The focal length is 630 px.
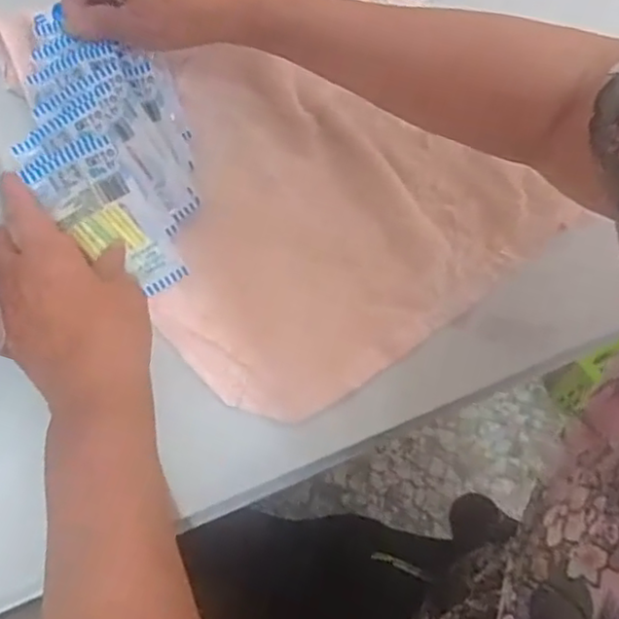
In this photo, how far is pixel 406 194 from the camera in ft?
1.503

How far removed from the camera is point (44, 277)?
0.302m

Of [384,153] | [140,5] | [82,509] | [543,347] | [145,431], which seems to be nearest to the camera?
[82,509]

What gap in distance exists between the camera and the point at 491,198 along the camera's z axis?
1.534ft

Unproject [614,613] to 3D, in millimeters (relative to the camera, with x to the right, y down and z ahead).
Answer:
(92, 93, 224)

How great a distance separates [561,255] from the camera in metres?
0.449

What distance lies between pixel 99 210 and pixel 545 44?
27.2cm

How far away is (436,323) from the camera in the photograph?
411 millimetres

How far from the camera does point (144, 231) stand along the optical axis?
0.387 meters

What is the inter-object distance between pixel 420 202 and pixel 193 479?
247 mm

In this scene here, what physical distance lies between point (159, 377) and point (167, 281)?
0.204 ft

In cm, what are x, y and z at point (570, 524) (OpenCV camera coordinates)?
(9.4, 7.7, 26.0)

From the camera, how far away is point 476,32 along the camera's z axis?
1.186 ft

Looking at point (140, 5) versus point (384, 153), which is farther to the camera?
point (384, 153)

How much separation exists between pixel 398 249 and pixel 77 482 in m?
0.261

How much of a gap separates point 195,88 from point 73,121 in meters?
0.122

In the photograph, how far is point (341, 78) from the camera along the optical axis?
401mm

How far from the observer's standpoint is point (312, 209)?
1.430 ft

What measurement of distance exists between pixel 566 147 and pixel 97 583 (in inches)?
12.42

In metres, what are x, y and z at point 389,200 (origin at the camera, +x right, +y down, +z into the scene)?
(0.055, -0.078, 0.453)

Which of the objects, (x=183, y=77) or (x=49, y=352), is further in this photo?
(x=183, y=77)

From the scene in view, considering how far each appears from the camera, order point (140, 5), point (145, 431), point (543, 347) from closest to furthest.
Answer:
1. point (145, 431)
2. point (140, 5)
3. point (543, 347)

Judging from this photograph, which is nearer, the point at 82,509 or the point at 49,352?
the point at 82,509
